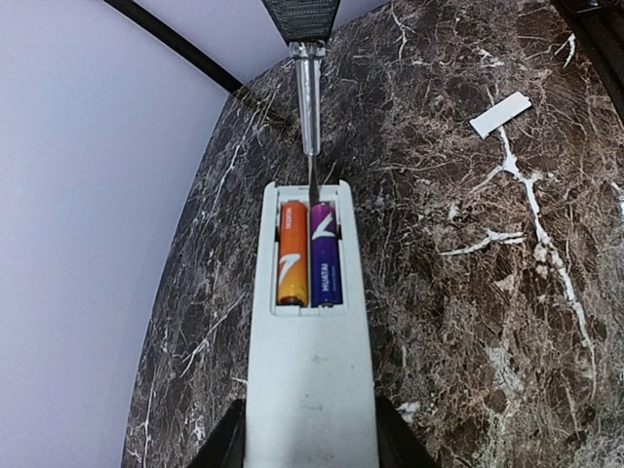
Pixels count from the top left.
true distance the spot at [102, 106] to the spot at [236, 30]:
14.1 inches
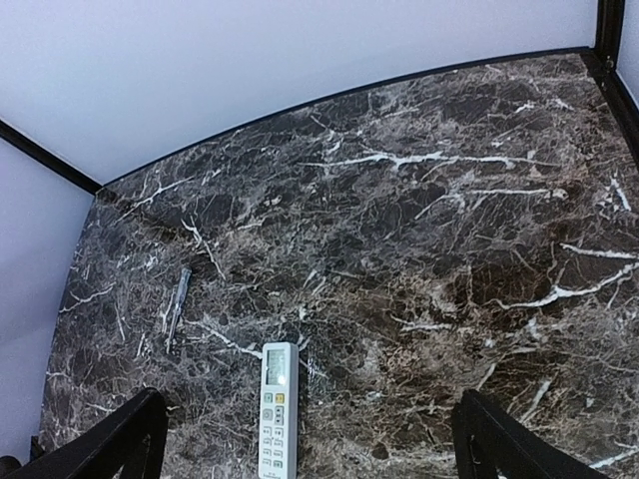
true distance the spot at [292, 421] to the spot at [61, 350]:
25.1 inches
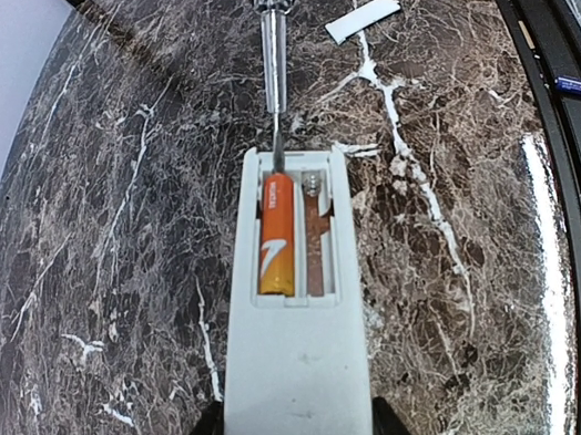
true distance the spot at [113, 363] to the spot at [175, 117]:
8.9 inches
